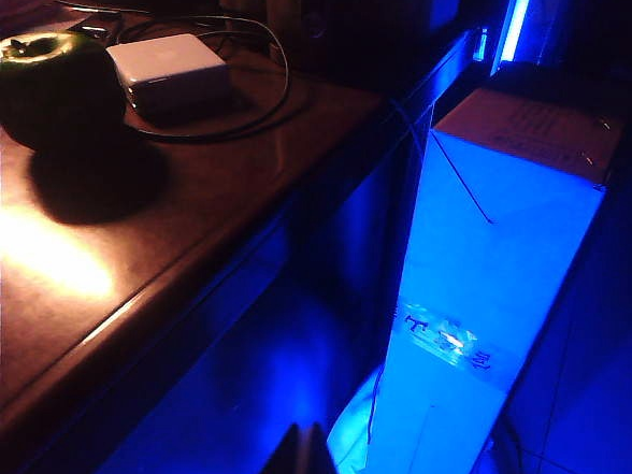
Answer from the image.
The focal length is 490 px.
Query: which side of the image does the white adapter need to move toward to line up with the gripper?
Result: right
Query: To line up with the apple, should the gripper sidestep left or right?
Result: left
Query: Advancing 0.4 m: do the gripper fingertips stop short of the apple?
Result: nope
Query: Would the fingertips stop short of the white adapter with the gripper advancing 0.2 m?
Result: yep
